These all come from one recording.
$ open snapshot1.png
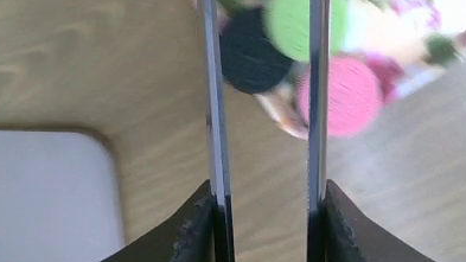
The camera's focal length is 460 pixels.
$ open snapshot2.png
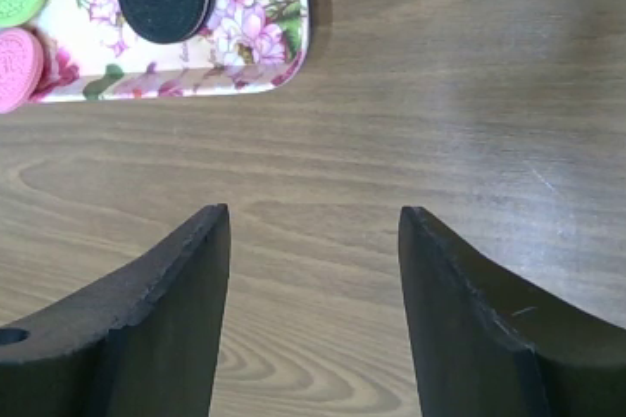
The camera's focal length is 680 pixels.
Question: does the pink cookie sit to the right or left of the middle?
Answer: left

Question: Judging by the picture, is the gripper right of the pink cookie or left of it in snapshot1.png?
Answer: left

